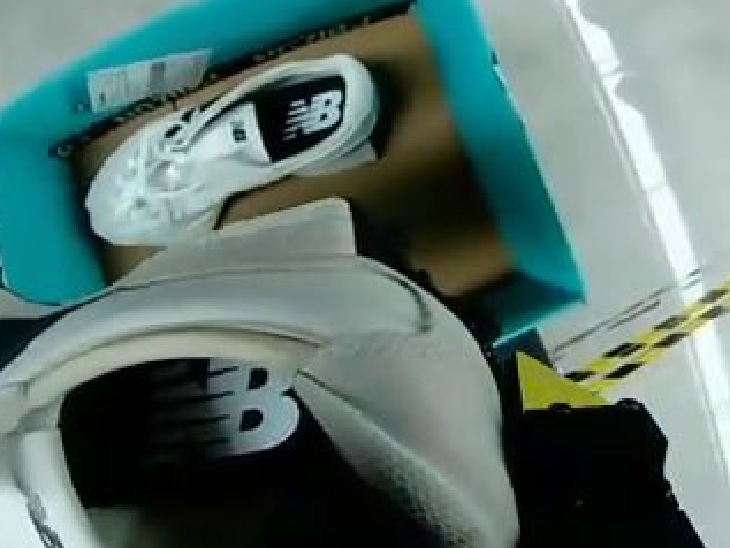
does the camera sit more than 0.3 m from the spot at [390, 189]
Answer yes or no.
yes
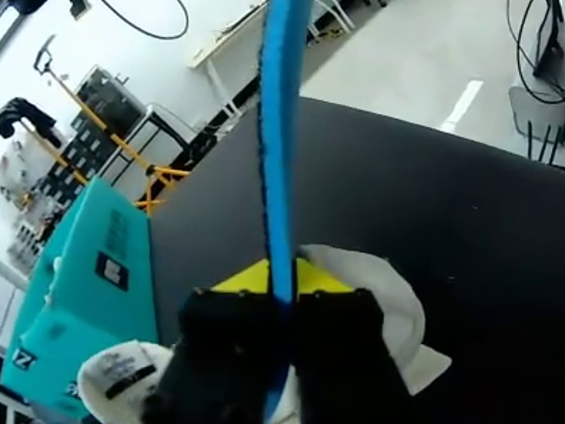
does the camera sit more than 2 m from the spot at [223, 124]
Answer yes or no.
yes
